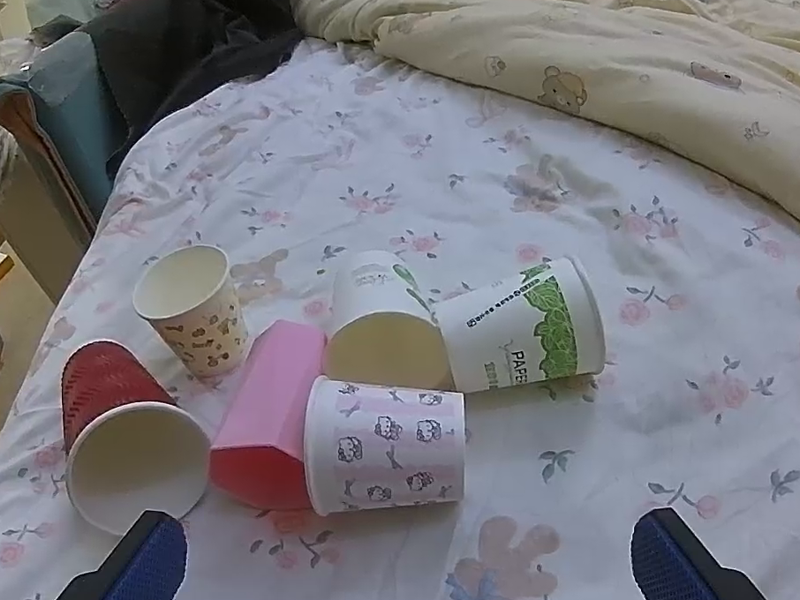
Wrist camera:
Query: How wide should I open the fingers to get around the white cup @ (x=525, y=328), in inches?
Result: 2.2 inches
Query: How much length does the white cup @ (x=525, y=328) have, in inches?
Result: 3.2 inches
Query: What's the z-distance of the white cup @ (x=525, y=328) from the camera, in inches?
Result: 10.8 inches
